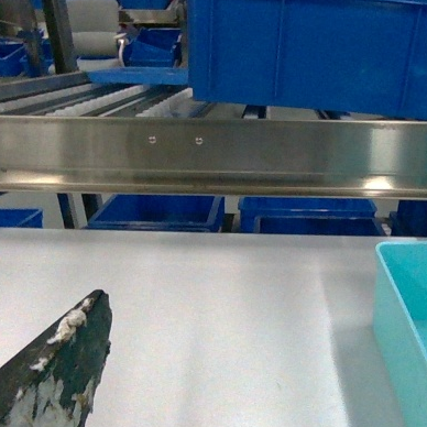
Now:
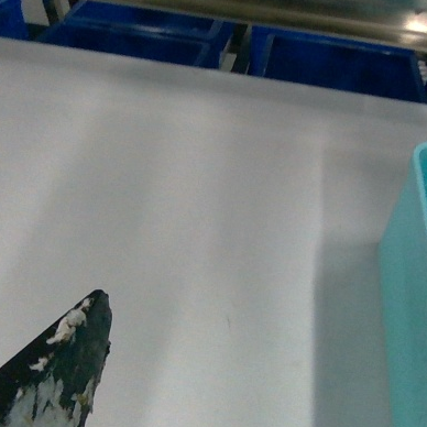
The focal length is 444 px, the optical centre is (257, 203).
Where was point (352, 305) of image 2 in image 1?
[363, 366]
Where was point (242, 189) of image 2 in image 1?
[269, 304]
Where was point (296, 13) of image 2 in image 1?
[287, 186]
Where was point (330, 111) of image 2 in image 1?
[319, 249]
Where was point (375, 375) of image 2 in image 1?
[390, 408]
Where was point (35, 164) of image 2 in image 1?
[118, 306]
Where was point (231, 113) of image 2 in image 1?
[250, 258]
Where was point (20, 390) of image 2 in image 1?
on the gripper
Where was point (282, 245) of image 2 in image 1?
[305, 335]
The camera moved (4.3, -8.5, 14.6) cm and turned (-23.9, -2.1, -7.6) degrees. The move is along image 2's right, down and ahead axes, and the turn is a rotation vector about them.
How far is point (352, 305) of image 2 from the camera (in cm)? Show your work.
In image 1: (363, 366)
Lens distortion: small
With the camera's turn undone = (363, 366) rotated by (23.9, 2.1, 7.6) degrees = (364, 188)
Parallax in y = 188 - 305 = -117 px
Pixels from centre = 188 - 203 = -15 px
Depth = (focal length · move down - pixels from centre · move ahead) / parallax = (444 · (-8.5) - (-15) · 14.6) / (-117) = (-3774 - (-219)) / (-117) = -3555 / (-117) = 30.4 cm
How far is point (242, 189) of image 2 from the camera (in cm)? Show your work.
In image 1: (269, 304)
Lens distortion: small
With the camera's turn undone = (269, 304) rotated by (23.9, 2.1, 7.6) degrees = (284, 118)
Parallax in y = 118 - 189 = -71 px
Pixels from centre = 118 - 203 = -85 px
Depth = (focal length · move down - pixels from centre · move ahead) / parallax = (444 · (-8.5) - (-85) · 14.6) / (-71) = (-3774 - (-1241)) / (-71) = -2533 / (-71) = 35.7 cm
